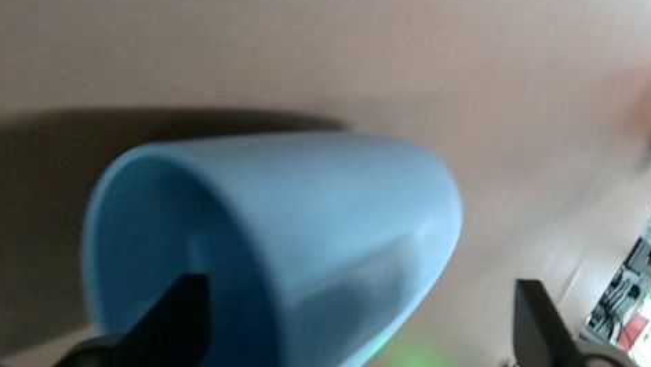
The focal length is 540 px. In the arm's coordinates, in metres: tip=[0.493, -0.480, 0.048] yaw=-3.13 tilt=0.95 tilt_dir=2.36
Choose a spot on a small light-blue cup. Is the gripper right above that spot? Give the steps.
Small light-blue cup: at (323, 233)
Where the gripper would land: (362, 310)
Gap right in the picture: about -0.009 m
Gap up in the picture: about 0.049 m
Picture right, in the arm's axes = (cos(yaw), sin(yaw)) = (cos(-3.13), sin(-3.13)) = (-1.000, -0.012)
Picture up, in the arm's axes = (-sin(yaw), cos(yaw)) = (0.012, -1.000)
Move = gap right * picture right + gap up * picture up = -0.009 * (-1.000, -0.012) + 0.049 * (0.012, -1.000) = (0.010, -0.049) m
Goal = tip + move = (0.493, -0.480) + (0.010, -0.049) = (0.503, -0.529) m
Distance to move = sqrt(0.010^2 + (-0.049)^2) = 0.050 m
Lined up (within 0.02 m)? 0.050 >= 0.02, so no
